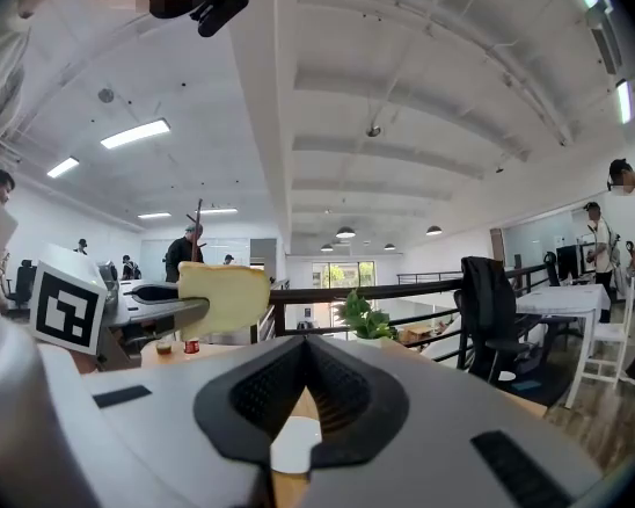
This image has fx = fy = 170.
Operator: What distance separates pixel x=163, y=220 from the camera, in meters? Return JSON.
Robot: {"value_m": 4.81}
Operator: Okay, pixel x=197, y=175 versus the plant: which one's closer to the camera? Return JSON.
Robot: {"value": "plant"}
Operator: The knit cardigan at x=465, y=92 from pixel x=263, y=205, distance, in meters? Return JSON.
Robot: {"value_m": null}
